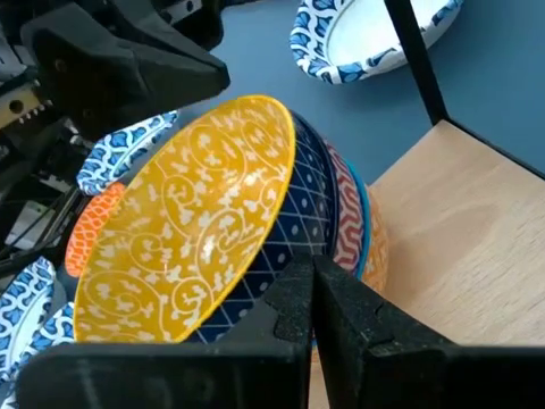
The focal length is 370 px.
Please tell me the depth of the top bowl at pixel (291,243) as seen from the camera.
4.4 inches
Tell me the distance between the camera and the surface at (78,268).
16.8 inches
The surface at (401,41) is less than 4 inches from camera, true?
No
